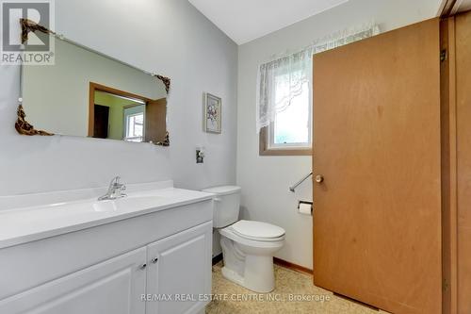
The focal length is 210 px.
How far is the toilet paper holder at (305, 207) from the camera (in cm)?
193.0
